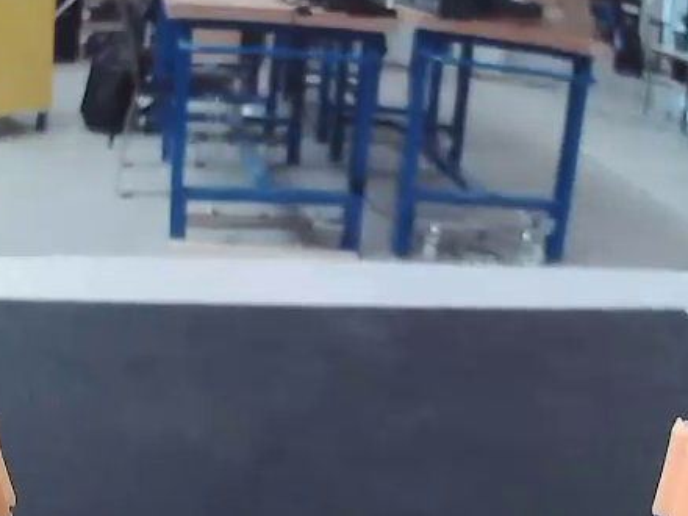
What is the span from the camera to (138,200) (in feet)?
11.979

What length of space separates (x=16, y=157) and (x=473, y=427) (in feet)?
12.818

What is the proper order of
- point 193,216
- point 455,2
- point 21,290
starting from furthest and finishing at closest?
point 193,216 → point 455,2 → point 21,290

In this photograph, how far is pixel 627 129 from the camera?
261.13 inches

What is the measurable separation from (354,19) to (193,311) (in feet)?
7.289

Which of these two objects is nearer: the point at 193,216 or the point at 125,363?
the point at 125,363

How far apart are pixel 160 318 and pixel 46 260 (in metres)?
0.210

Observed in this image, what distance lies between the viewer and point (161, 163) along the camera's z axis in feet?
13.864

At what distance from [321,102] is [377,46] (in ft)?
6.050

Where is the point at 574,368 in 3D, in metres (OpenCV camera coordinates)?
(0.239, 0.112, 0.863)

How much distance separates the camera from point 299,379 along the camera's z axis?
2.573 feet

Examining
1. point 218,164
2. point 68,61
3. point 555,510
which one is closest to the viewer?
point 555,510

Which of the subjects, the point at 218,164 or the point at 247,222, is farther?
the point at 218,164

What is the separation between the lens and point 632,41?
7988 millimetres

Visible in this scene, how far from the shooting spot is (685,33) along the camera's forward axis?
7786 millimetres

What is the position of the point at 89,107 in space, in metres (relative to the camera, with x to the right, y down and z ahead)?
(-1.484, -0.895, 4.807)

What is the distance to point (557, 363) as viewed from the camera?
86.8 cm

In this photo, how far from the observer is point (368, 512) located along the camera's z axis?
1.983ft

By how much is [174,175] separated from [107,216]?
492mm

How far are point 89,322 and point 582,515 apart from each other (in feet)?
1.671

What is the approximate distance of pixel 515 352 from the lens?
88.3 centimetres

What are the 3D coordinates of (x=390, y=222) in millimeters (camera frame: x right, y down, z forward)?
(187, -143, 3521)

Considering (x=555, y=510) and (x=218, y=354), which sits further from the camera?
(x=218, y=354)
